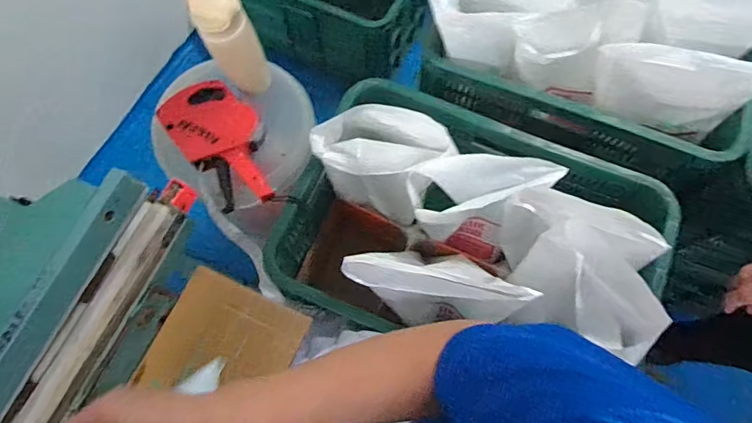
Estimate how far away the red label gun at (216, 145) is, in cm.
71.5
